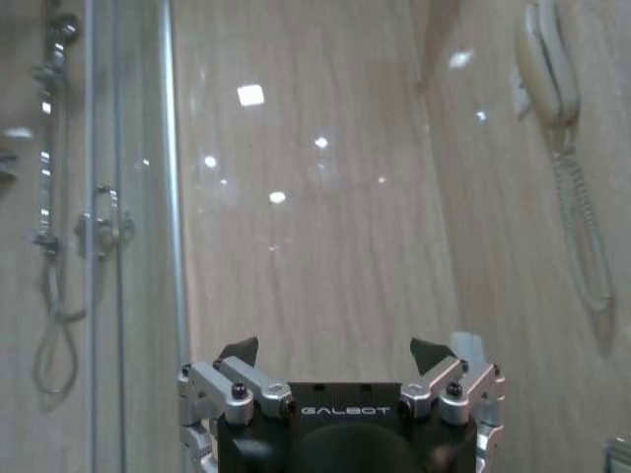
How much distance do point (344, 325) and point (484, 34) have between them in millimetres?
875

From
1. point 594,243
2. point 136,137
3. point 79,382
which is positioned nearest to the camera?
point 594,243

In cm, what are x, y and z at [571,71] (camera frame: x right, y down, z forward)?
(51.9, -25.9, 66.2)

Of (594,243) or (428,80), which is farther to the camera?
(428,80)

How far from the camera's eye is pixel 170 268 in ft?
4.155

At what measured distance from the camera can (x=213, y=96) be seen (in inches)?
55.51

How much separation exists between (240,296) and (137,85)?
2.770 ft

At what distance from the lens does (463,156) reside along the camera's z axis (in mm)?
1144

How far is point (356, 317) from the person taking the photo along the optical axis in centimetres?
128.1

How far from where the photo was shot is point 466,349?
1.137 metres

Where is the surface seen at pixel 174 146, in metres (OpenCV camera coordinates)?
(-0.608, -0.287, 1.322)

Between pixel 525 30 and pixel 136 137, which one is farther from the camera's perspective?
pixel 136 137

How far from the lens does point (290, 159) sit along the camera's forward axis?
54.46 inches

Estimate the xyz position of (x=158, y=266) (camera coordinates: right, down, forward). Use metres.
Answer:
(-0.654, 0.084, 1.281)

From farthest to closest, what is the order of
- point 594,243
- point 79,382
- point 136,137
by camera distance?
point 136,137 > point 79,382 > point 594,243

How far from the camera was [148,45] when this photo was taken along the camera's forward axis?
1.431 m

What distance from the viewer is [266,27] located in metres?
1.468

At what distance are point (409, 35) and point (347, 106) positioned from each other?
0.397 m

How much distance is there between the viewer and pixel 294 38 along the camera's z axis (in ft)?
4.804

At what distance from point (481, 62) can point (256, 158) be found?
87.7cm

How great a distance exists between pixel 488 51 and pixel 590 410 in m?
0.745

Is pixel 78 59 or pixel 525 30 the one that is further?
pixel 78 59

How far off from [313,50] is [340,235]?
0.653 m
